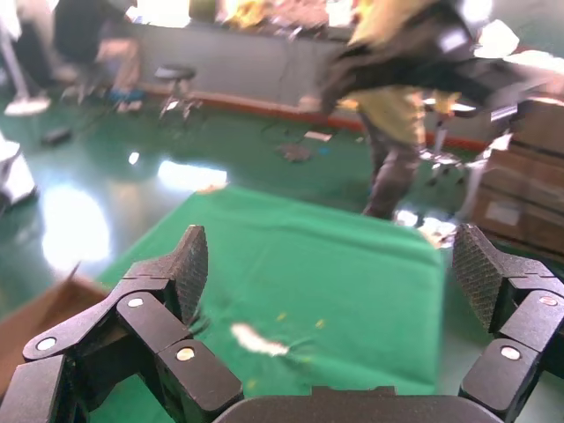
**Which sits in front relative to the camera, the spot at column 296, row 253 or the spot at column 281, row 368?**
Comparing the spot at column 296, row 253 with the spot at column 281, row 368, the nearer to the camera is the spot at column 281, row 368.

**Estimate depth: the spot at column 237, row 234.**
From where the picture was taken, the spot at column 237, row 234 is about 0.785 m away.

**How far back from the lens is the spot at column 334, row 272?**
Seen from the camera, the spot at column 334, row 272 lies at a depth of 0.699 m.

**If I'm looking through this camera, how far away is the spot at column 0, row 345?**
In camera coordinates, the spot at column 0, row 345 has a depth of 0.551 m.

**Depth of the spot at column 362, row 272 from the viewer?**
The scene depth at the spot at column 362, row 272 is 0.700 m.

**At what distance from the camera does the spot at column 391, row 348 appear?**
In this image, the depth of the spot at column 391, row 348 is roughly 0.565 m.

